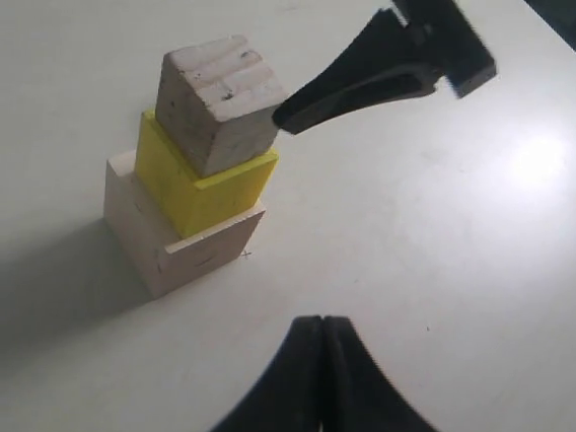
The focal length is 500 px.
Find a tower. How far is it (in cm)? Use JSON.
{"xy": [191, 172], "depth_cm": 27.9}
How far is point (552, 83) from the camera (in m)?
0.745
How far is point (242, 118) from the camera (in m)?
0.252
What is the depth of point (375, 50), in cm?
24.0
